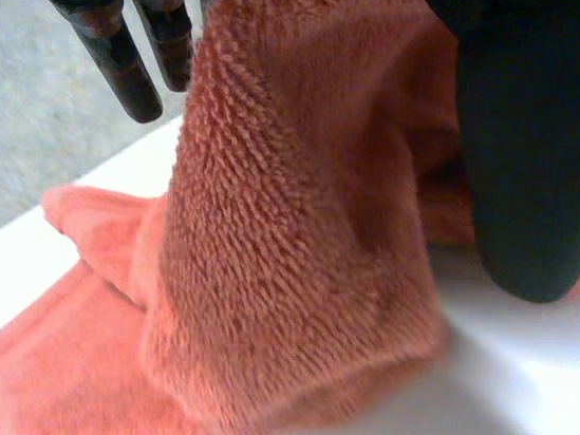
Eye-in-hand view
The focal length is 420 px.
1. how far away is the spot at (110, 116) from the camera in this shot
Looks like 696mm.
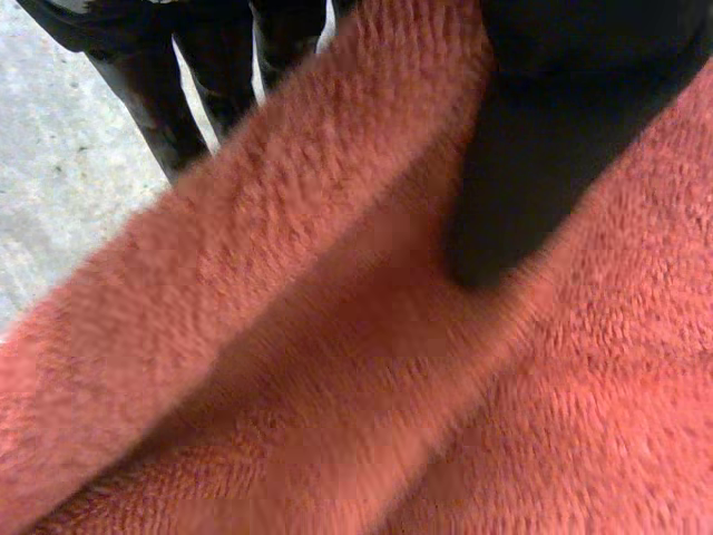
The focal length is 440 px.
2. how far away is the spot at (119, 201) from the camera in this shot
Looks like 588mm.
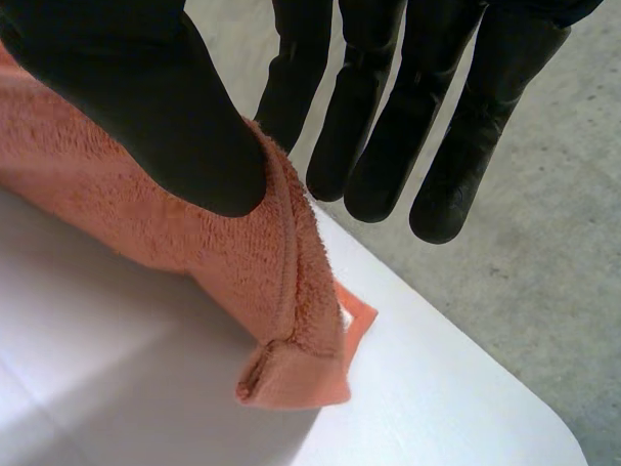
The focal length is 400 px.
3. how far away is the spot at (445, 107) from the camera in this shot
Looks like 603mm.
